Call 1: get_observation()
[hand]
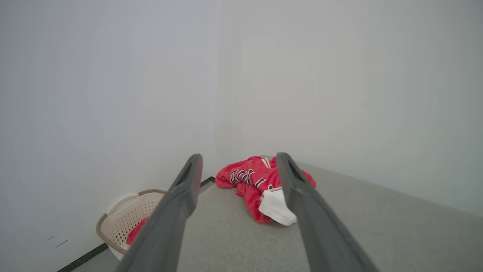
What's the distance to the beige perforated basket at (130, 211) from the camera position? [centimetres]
67.2 centimeters
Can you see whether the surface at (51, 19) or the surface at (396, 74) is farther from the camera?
the surface at (396, 74)
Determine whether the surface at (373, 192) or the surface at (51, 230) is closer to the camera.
the surface at (373, 192)
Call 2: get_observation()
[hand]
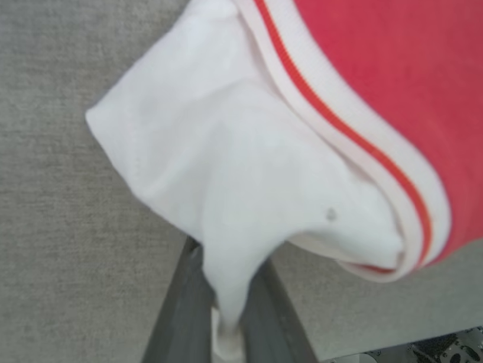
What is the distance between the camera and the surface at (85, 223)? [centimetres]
9.3 centimeters
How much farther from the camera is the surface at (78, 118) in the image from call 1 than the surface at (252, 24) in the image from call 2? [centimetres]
41.4 centimeters
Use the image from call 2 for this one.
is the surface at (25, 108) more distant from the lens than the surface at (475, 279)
no
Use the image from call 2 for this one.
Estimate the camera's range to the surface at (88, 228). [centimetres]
9.4 centimeters
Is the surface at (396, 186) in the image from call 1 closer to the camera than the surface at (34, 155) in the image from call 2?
no
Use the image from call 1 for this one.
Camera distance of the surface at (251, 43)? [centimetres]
71.2 centimeters
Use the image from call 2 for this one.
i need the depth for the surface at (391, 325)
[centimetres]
15.8 centimeters
